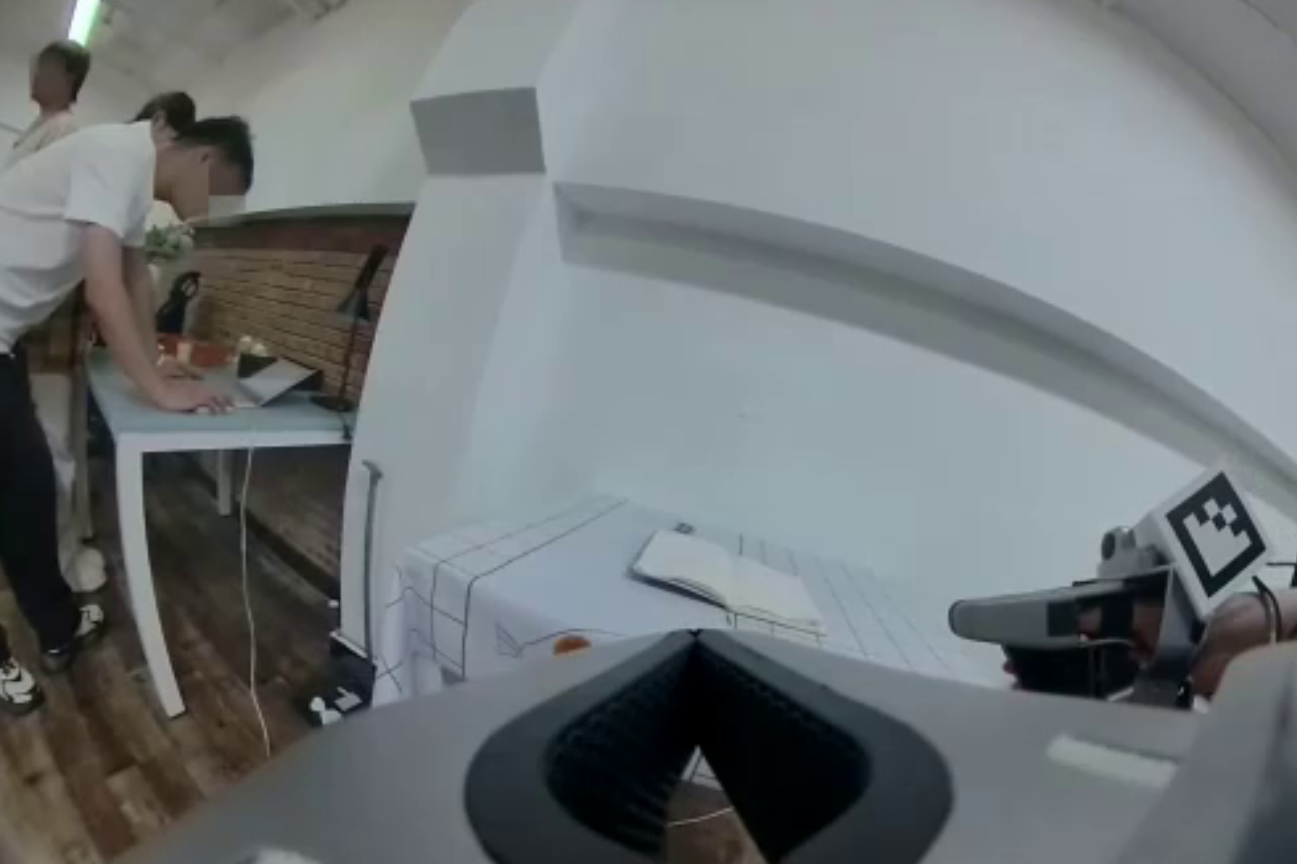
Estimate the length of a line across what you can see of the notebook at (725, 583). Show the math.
Physical size ≈ 30.1 cm
Edges: (642, 547), (822, 625)
Size in the image = √((822 − 642)² + (625 − 547)²) = 196 px
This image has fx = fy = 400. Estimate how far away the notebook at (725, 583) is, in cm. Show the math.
Distance = focal length × physical size ÷ size in the image = 400 × 30.1 ÷ 196 = 61.4 cm
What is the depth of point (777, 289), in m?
0.95
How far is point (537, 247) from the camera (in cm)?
87.1
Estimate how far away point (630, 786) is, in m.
0.07
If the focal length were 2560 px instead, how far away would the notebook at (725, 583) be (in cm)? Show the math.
Distance = focal length × physical size ÷ size in the image = 2560 × 30.1 ÷ 196 = 393.1 cm
